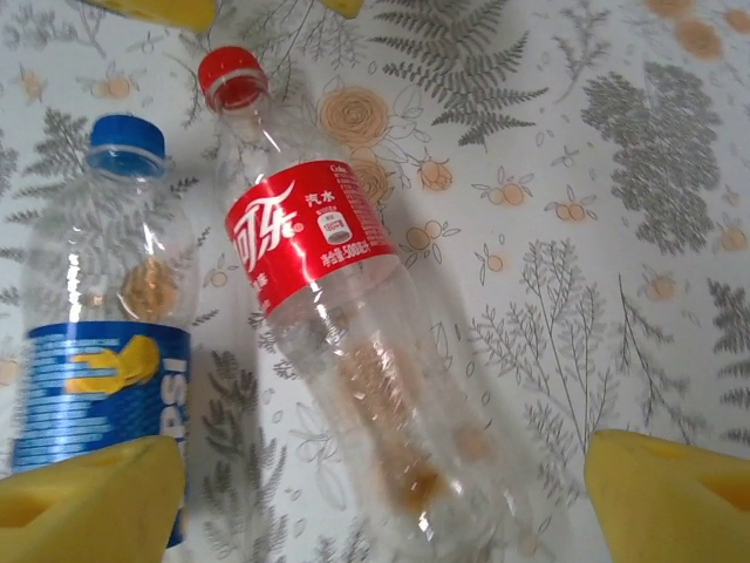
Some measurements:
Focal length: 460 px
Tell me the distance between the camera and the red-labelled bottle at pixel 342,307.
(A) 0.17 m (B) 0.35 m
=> A
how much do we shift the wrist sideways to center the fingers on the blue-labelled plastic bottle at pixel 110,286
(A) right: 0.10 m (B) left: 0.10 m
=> B
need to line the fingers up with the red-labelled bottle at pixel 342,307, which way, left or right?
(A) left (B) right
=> A
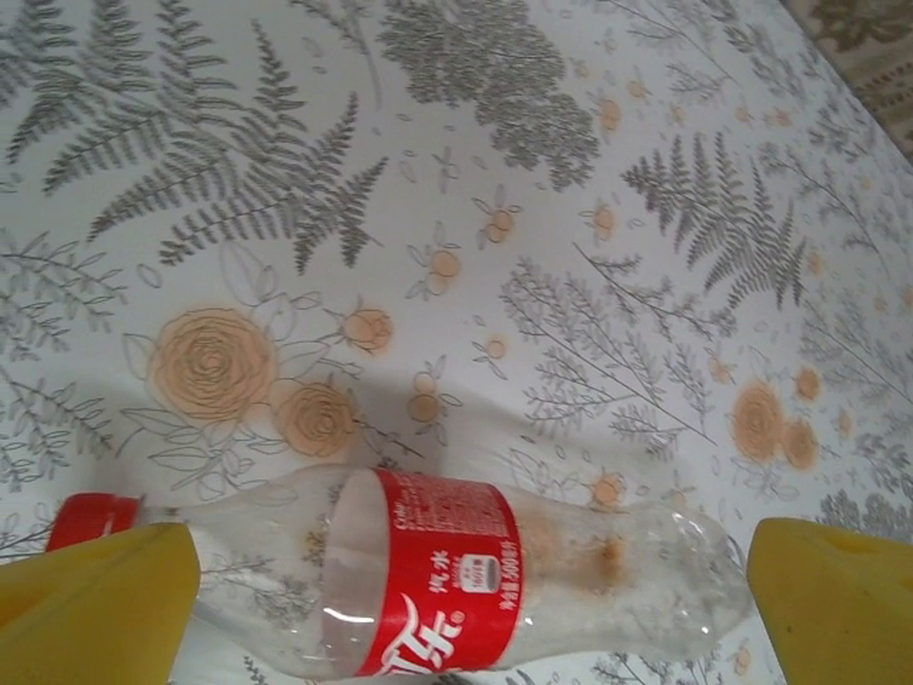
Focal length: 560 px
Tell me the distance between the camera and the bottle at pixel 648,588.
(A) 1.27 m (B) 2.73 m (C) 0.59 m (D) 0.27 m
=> D
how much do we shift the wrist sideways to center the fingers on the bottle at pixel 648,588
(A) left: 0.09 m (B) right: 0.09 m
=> B
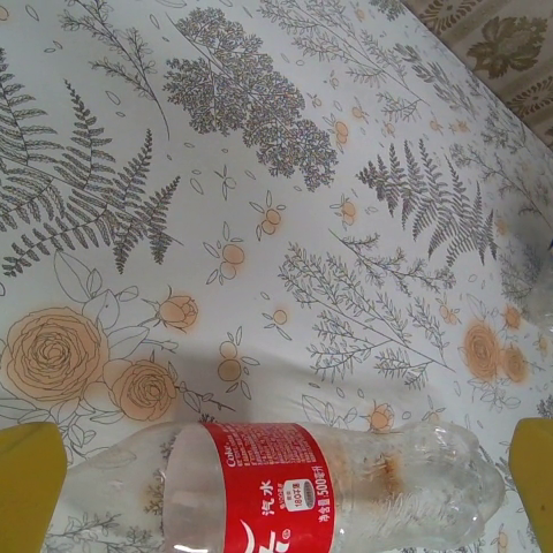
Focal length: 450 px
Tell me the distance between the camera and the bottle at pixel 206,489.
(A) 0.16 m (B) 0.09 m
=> A
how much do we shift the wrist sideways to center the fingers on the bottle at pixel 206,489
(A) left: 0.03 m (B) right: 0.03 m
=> A
